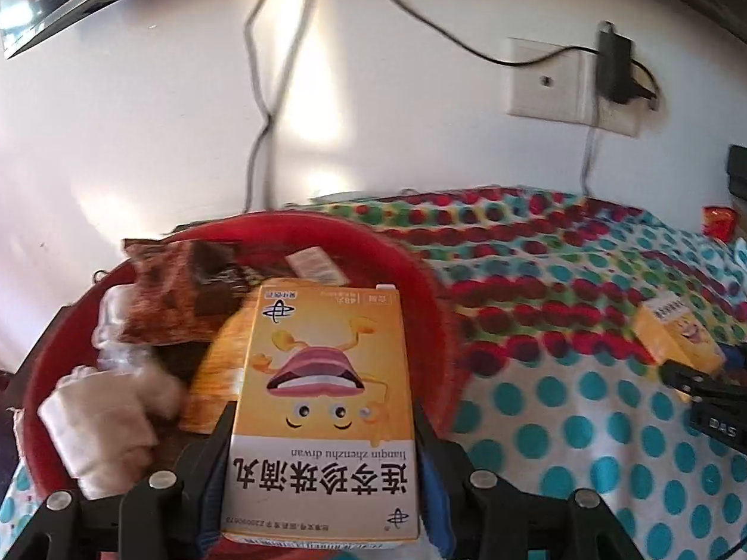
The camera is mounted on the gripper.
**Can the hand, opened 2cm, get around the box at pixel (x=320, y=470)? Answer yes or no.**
No.

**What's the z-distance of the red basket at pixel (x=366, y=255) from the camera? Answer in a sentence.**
From the viewpoint of this photo, the red basket at pixel (x=366, y=255) is 31cm away.

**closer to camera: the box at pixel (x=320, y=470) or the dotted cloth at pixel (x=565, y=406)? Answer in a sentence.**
Between the dotted cloth at pixel (x=565, y=406) and the box at pixel (x=320, y=470), the nearer to the camera turns out to be the box.

